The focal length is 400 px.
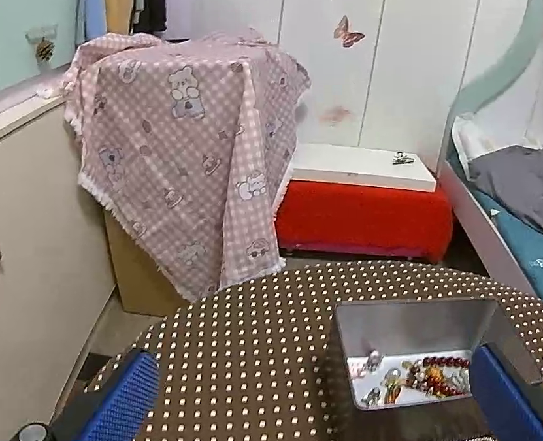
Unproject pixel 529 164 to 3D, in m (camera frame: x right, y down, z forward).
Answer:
(0.958, -0.224, 1.284)

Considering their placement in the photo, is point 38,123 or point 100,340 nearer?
point 38,123

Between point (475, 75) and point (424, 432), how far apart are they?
165.9cm

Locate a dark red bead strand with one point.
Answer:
(442, 362)

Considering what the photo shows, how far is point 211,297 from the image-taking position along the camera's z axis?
1.262 feet

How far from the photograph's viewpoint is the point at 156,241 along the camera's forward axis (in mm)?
1100

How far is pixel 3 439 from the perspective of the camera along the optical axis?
635mm

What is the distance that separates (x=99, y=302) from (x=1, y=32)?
2.769 ft

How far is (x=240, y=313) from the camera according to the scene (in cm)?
36.5

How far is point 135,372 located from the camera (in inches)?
3.97

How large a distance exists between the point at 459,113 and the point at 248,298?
1523 mm

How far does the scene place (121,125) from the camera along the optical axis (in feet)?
3.198

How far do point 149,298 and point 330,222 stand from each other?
710mm

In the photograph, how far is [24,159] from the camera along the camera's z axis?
753 millimetres

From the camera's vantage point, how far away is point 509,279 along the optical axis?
3.336ft

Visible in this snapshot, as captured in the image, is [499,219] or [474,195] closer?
[499,219]

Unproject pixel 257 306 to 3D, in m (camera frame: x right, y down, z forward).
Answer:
(-0.014, 0.080, 0.376)

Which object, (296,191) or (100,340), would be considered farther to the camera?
(296,191)
